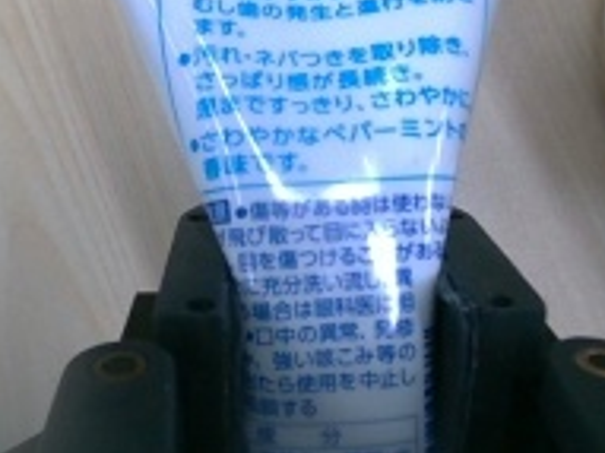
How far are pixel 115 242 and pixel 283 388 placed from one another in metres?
0.091

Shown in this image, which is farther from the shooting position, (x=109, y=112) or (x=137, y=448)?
(x=109, y=112)

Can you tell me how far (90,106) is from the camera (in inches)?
6.61

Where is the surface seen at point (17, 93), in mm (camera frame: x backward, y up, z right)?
(-167, 33, -72)

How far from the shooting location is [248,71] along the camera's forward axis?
8.1 centimetres

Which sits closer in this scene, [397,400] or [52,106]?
[397,400]

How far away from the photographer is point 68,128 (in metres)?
0.167

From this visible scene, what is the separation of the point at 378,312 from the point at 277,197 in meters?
0.018

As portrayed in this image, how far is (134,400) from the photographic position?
0.065m

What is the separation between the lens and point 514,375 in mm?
79

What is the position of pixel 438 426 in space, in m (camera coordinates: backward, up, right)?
(-0.089, -0.025, 0.017)

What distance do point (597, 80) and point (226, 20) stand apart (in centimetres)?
12.3

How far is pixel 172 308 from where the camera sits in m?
0.075

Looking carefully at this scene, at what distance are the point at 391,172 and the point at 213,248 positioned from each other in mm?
25

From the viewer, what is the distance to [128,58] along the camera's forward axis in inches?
6.70

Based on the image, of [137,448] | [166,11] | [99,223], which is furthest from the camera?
[99,223]

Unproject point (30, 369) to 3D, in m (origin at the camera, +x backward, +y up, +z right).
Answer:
(-0.159, -0.034, -0.065)

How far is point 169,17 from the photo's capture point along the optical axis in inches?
3.18

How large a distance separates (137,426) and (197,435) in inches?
0.67

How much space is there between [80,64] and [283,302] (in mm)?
112

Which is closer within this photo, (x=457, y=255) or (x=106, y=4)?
(x=457, y=255)

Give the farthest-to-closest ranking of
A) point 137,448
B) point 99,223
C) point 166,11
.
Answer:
point 99,223, point 166,11, point 137,448

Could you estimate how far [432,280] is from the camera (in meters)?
0.086
